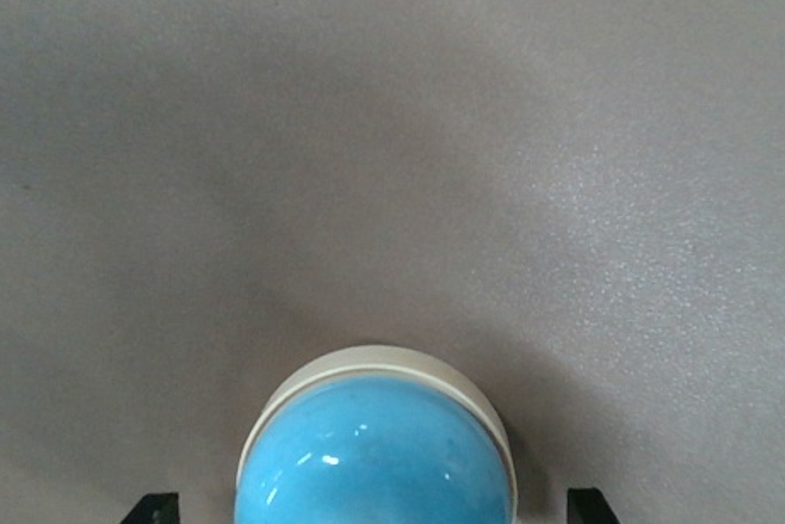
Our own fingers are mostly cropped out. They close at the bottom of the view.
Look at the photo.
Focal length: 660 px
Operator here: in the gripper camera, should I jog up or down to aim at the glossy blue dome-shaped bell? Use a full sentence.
The gripper, to aim squarely at the glossy blue dome-shaped bell, must move in the image up.
